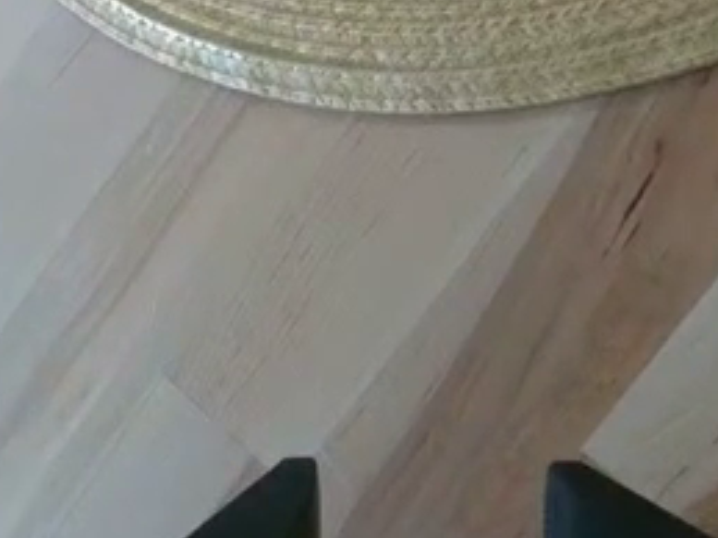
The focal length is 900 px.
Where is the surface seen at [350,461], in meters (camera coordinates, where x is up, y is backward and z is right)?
(-0.042, -0.193, -0.002)

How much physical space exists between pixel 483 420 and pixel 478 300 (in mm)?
25

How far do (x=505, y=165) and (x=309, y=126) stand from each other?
0.155ft

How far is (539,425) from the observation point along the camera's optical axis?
18.3cm

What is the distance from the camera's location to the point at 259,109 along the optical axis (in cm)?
21.7

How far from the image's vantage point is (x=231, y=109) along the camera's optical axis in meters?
0.219

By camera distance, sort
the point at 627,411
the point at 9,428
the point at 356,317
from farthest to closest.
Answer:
the point at 9,428
the point at 356,317
the point at 627,411

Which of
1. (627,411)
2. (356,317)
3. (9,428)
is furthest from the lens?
(9,428)

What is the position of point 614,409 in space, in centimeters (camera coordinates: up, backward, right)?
(-2.8, -17.9, 5.2)

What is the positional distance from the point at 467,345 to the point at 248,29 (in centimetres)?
9.3

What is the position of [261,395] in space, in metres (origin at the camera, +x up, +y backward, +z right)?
(-0.029, -0.202, -0.022)

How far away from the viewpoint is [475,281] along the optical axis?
193 mm

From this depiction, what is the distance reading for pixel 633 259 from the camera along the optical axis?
18.4 cm

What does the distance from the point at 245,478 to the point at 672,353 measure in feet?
0.313

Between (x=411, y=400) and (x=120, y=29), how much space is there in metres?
0.121

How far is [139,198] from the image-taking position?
0.727 feet

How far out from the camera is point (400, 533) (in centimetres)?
18.6

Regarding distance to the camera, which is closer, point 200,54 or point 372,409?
point 372,409

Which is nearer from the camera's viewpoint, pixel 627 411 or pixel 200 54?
pixel 627 411

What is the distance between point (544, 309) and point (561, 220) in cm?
1.9

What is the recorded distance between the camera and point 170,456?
0.205m

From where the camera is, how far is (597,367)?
18.2 cm
